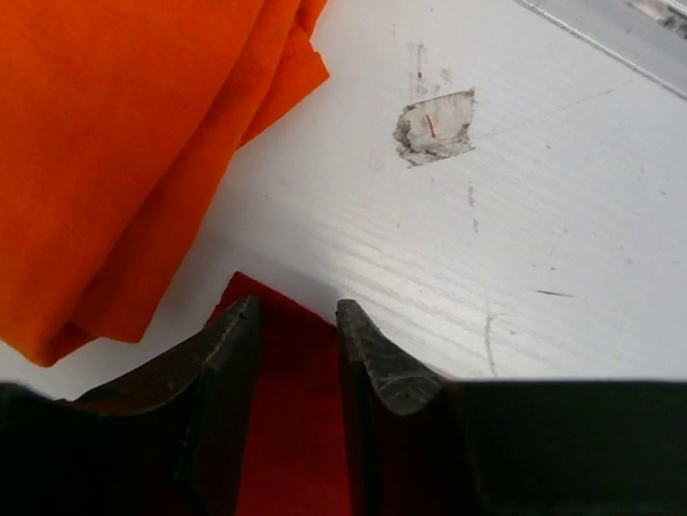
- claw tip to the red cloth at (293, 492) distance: 63 millimeters
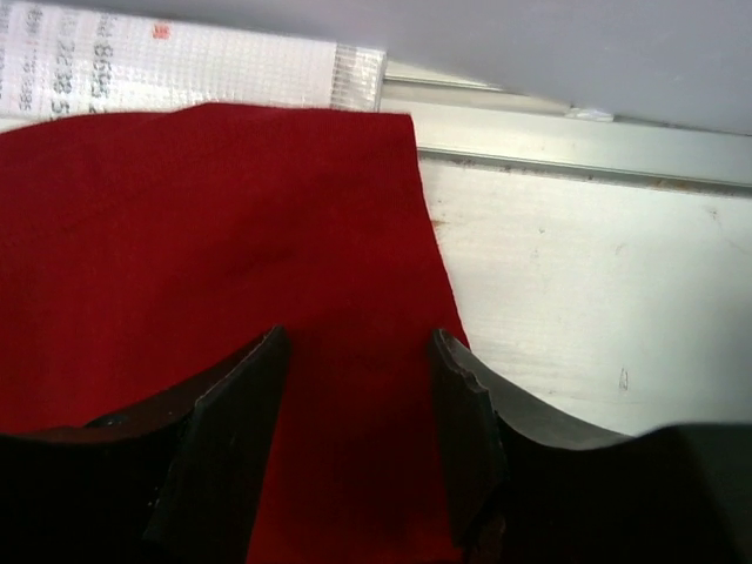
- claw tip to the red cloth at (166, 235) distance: 74 millimeters
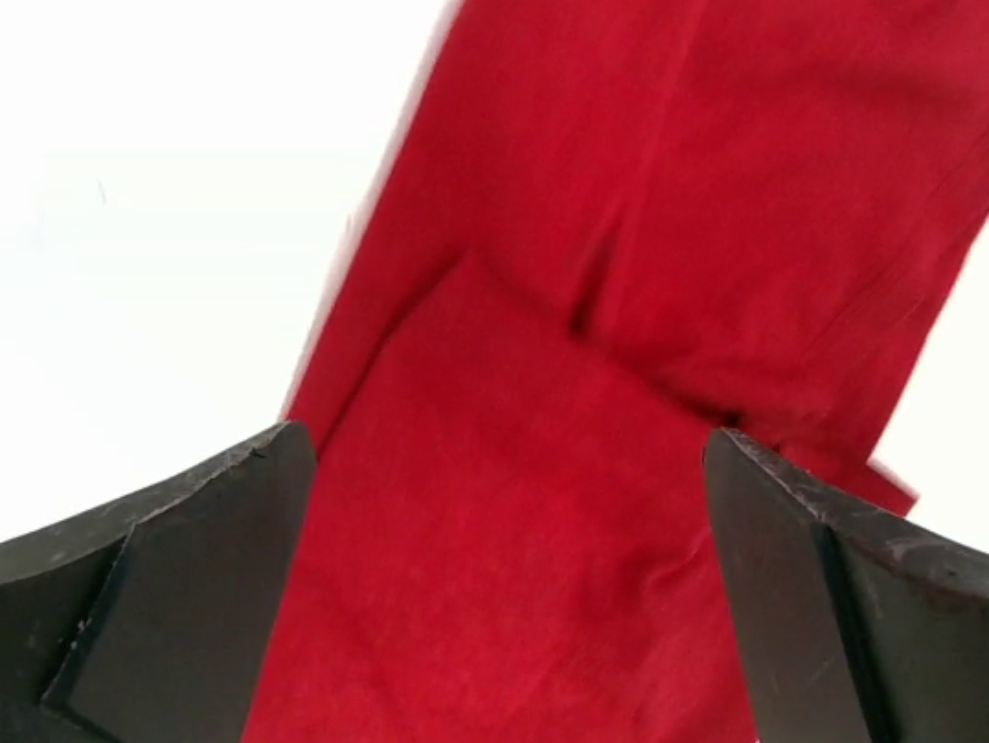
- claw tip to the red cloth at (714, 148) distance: 155 millimeters
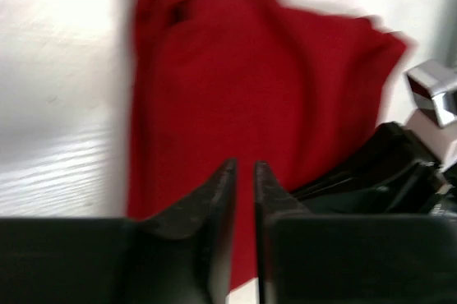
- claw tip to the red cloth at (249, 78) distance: 85 millimeters
